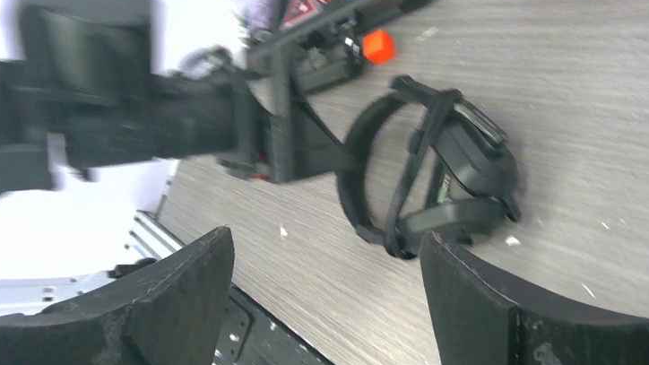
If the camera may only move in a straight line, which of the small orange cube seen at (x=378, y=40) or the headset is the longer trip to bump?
the small orange cube
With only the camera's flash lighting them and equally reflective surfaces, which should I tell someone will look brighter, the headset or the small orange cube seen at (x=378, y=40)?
the headset
